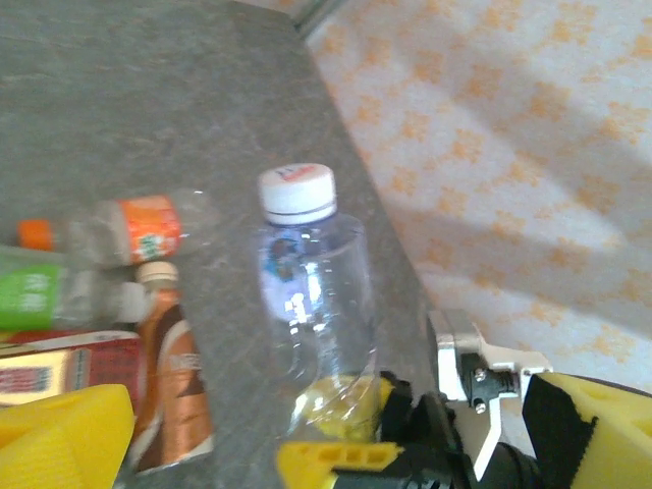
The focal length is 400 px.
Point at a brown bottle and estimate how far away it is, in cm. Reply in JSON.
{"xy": [173, 432], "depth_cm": 28.2}
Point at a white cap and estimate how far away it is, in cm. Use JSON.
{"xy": [295, 193], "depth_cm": 16.5}
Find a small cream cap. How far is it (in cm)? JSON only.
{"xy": [155, 270], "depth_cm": 34.7}
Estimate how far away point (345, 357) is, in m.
0.201
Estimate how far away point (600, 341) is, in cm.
57.9
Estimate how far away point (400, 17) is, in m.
0.636
